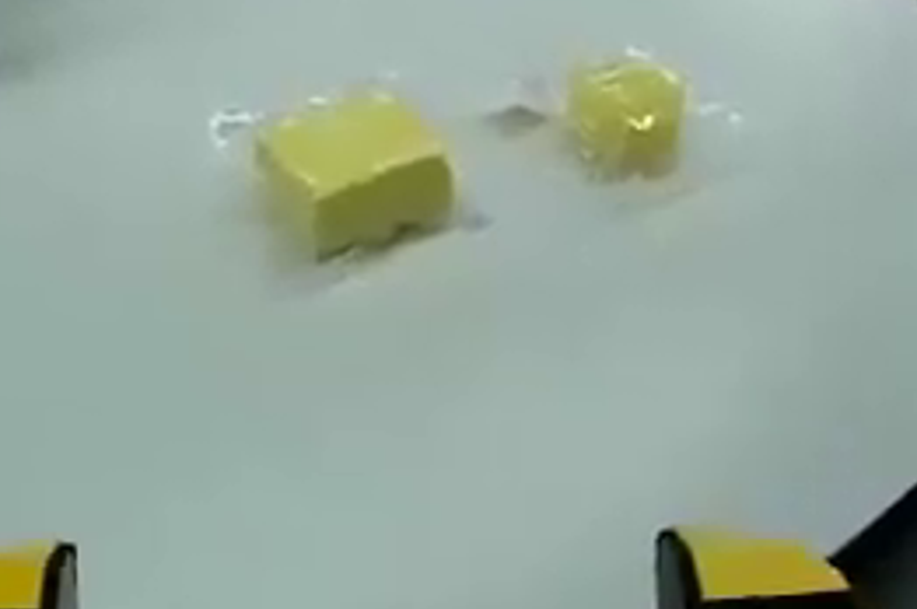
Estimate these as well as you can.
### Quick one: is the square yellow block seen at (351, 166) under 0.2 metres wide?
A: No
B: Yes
B

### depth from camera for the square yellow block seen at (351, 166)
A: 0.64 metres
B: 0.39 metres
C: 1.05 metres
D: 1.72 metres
B

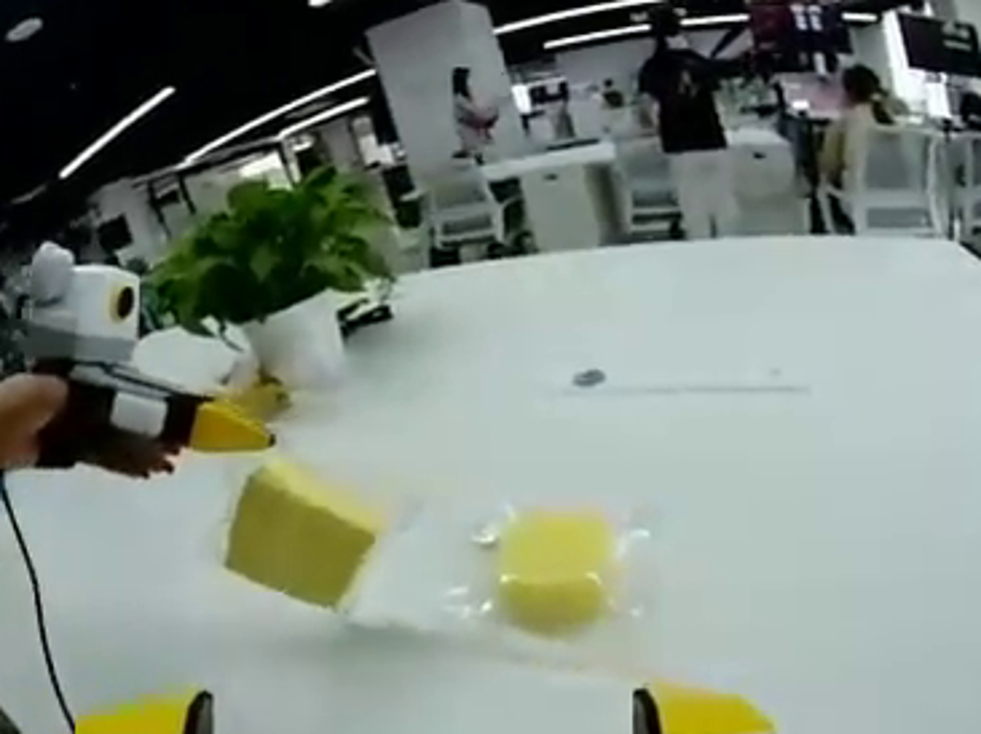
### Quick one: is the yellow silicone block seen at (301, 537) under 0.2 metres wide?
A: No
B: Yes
B

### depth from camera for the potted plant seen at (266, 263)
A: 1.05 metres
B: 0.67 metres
B

